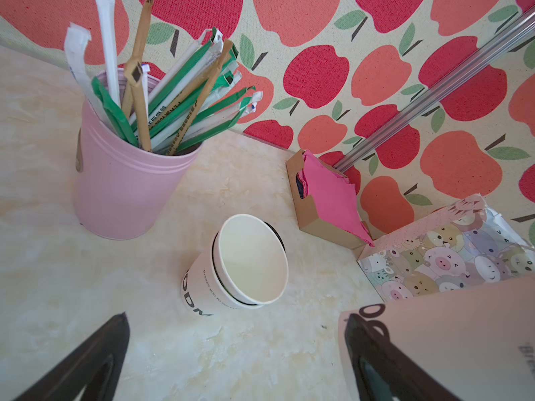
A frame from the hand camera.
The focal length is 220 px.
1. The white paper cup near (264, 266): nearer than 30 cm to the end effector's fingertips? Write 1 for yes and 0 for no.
1
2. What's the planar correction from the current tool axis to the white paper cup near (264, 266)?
3.4 cm to the right, then 8.8 cm down
